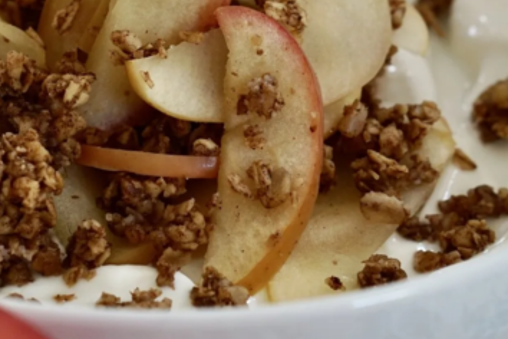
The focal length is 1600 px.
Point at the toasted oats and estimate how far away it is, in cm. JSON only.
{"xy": [502, 109], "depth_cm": 33.5}
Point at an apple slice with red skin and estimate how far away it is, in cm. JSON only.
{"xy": [280, 148], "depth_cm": 29.6}
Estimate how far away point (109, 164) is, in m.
0.300
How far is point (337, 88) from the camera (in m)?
0.313
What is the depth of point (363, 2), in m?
0.321
